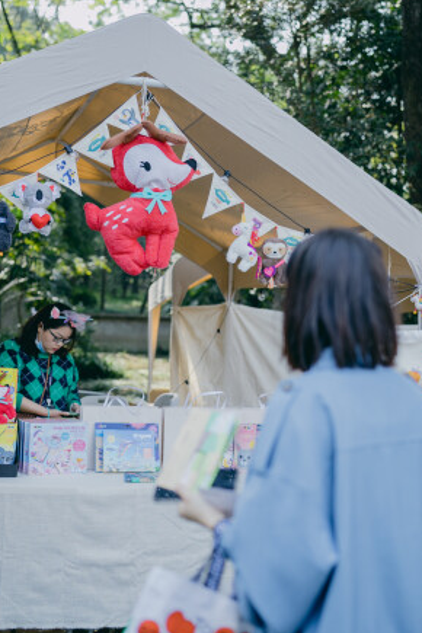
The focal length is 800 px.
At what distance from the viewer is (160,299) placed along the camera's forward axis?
29.2ft

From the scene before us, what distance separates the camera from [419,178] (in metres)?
7.35

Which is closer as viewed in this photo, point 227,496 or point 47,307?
point 227,496

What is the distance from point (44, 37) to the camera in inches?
555

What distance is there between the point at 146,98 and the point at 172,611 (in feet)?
9.42

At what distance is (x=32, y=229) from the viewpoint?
156 inches

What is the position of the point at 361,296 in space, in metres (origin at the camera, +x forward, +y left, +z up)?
(1.43, -0.27, 0.04)

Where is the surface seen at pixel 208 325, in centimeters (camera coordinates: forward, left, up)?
(770, 2, -8)

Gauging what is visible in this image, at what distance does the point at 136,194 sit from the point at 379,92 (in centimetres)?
570

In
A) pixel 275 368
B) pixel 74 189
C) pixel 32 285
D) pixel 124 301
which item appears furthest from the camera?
pixel 124 301

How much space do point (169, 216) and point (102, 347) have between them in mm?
14860

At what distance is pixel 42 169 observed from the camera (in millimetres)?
3822

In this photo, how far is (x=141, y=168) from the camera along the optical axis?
3.78m

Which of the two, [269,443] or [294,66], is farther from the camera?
[294,66]

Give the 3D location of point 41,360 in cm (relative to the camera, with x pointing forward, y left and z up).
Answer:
(436, 92, -24)

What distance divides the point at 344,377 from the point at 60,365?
3.20m

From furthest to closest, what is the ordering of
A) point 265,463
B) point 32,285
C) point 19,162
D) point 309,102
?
point 32,285
point 309,102
point 19,162
point 265,463

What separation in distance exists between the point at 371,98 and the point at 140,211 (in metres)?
5.73

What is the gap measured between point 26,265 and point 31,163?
566 centimetres

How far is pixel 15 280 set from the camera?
1109 cm

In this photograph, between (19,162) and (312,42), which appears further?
(312,42)

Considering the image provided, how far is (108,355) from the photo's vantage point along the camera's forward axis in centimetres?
1734

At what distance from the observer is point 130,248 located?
3.83 m
